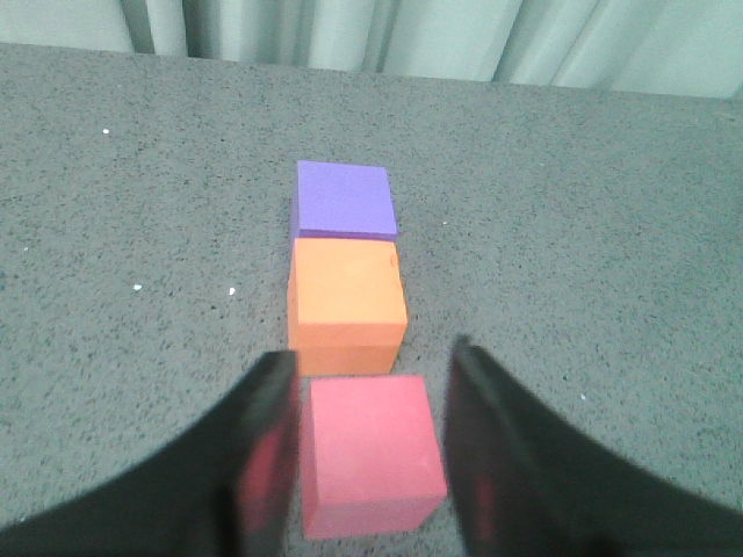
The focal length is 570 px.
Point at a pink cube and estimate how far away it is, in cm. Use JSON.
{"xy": [369, 457], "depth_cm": 25.6}
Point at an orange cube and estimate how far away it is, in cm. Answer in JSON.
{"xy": [344, 296], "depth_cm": 31.0}
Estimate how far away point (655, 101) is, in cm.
63.0
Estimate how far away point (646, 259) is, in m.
0.467
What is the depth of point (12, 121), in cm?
42.6
